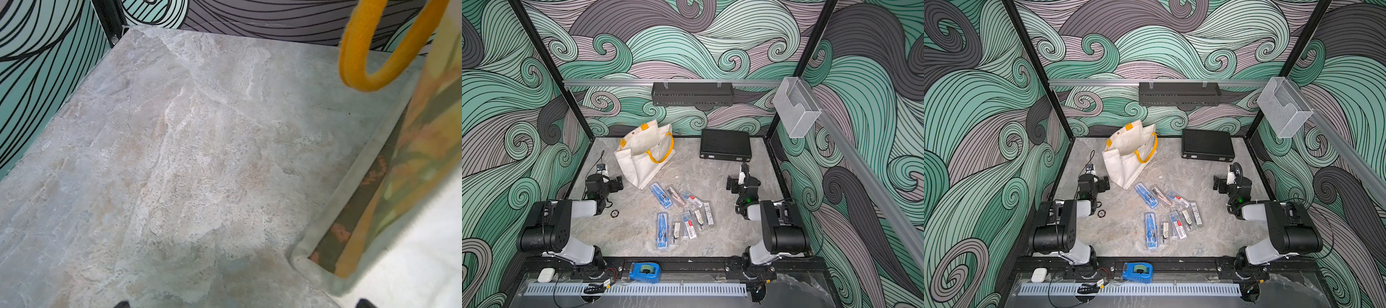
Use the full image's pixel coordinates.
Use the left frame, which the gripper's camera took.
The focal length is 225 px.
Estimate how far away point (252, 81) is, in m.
0.286
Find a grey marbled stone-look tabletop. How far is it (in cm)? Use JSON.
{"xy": [152, 165], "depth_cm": 21.3}
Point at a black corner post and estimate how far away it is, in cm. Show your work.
Location: (104, 4)
Edges: (95, 11), (119, 1)
Size in the image = √((119 - 95)² + (11 - 1)²) = 26 px
Actual size ≈ 4.0 cm
Depth = focal length × actual size / size in the image = 225 × 4.0 / 26 = 34.6 cm
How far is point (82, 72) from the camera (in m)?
0.347
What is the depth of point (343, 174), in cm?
21.1
